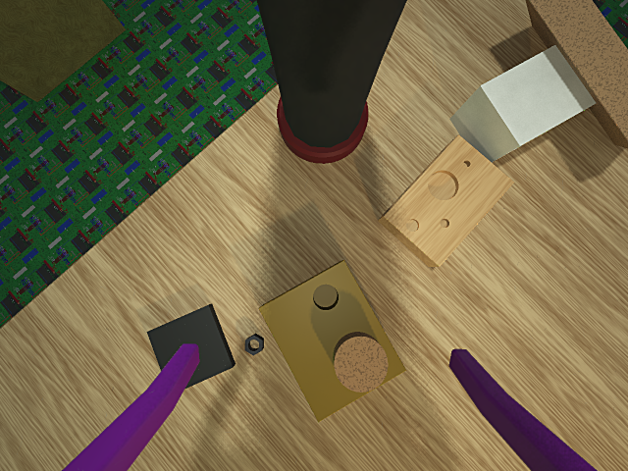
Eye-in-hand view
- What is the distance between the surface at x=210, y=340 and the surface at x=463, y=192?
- 27.0 cm
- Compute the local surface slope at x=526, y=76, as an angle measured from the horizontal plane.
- 0°
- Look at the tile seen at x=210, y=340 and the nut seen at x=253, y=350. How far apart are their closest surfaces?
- 1.5 cm
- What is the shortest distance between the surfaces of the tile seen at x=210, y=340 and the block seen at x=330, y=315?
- 4.6 cm
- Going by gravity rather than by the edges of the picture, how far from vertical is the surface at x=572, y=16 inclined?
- 44°
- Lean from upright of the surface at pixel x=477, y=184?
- 90°
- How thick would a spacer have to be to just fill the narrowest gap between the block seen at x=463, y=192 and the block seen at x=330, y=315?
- 5.4 cm
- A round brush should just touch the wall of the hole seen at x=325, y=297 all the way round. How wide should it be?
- 2.3 cm
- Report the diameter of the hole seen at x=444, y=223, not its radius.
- 0.9 cm
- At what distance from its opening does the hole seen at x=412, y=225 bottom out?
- 0.3 cm
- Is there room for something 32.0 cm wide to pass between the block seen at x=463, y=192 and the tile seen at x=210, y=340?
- no
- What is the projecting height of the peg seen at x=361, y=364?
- 1.6 cm
